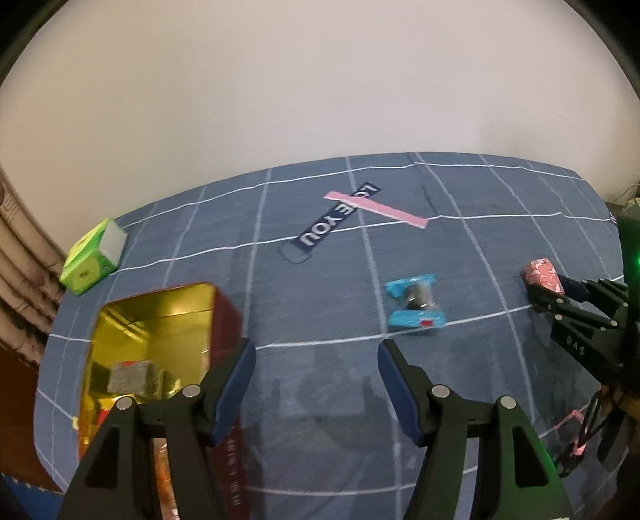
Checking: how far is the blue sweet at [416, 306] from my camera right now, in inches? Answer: 7.1
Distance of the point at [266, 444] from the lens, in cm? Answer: 15.7
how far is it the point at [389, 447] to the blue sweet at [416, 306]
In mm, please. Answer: 112
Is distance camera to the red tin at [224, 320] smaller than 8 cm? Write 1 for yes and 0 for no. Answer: 0
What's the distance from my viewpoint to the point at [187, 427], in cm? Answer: 5.2
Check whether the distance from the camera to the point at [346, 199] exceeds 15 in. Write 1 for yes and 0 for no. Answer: 0
